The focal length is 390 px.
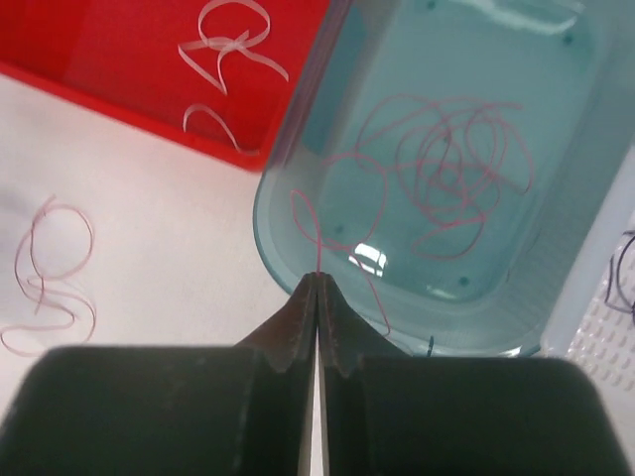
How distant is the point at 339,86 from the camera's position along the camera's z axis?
1.200 ft

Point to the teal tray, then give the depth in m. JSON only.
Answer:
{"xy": [288, 169], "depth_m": 0.335}

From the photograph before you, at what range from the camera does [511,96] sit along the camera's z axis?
1.179 ft

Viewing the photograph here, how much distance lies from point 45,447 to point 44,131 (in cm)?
57.7

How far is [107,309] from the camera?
45.1cm

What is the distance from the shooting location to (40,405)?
0.03m

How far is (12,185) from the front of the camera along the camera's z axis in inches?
19.24

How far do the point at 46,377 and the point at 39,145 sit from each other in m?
0.57

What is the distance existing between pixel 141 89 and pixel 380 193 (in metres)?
0.30

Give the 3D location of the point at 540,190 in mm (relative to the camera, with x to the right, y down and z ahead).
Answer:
(202, -48, 350)

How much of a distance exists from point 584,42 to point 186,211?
0.42 metres

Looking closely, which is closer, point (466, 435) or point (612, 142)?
point (466, 435)

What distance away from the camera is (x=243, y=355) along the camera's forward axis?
33mm

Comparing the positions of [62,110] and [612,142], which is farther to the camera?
[62,110]

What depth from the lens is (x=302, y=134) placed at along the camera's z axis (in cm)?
33.5

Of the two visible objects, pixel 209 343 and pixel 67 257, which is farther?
pixel 67 257

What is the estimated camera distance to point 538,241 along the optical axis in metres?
0.34

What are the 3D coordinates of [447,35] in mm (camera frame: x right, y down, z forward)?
(126, -203, 374)
